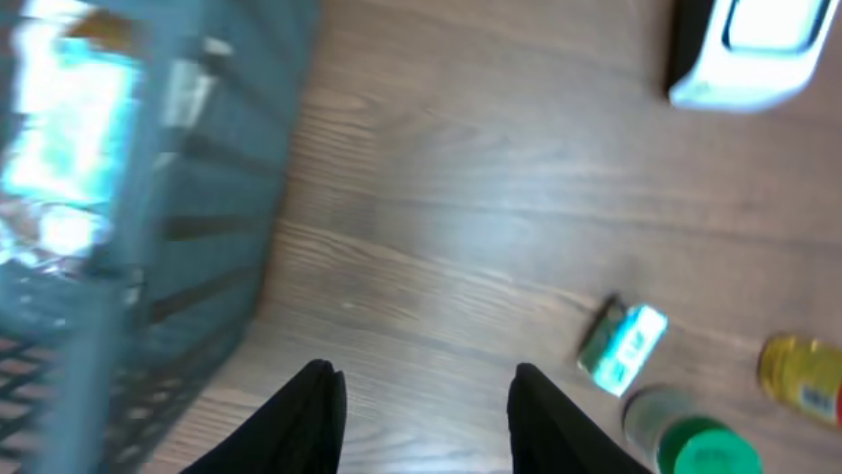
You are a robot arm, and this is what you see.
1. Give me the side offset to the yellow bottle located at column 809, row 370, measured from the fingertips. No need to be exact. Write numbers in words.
right thirty-one centimetres
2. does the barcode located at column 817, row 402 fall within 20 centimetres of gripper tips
no
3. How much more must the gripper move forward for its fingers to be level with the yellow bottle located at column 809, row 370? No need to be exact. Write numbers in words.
twenty centimetres
